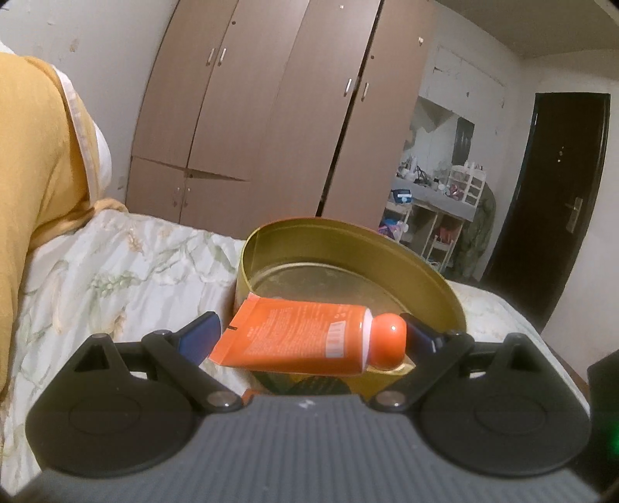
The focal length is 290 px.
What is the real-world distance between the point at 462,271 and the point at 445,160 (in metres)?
1.024

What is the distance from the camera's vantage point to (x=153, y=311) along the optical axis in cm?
26.6

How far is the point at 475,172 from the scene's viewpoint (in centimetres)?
198.3

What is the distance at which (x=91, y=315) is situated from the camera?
0.227 metres

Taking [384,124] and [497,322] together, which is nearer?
[497,322]

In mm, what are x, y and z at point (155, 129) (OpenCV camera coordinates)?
(-904, -691, 1454)

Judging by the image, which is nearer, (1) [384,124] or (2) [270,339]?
(2) [270,339]

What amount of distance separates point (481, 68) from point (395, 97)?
1524 mm

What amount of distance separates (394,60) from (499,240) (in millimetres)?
1875

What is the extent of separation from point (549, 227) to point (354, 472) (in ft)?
8.174

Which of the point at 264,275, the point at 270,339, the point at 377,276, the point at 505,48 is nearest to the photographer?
the point at 270,339

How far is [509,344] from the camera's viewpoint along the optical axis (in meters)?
0.073

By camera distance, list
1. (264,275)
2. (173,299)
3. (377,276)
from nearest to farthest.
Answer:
1. (173,299)
2. (264,275)
3. (377,276)

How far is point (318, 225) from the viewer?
1.371ft

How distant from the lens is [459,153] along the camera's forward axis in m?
2.261

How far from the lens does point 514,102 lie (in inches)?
82.90

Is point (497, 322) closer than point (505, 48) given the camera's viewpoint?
Yes

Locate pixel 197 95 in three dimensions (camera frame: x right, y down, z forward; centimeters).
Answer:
(-62.4, -85.6, 140.6)

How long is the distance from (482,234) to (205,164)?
7.835 ft

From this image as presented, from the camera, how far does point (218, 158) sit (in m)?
1.541

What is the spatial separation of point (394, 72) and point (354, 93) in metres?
0.295

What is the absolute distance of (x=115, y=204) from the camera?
47.0cm

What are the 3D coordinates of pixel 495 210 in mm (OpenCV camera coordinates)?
(1831, -339, 2347)
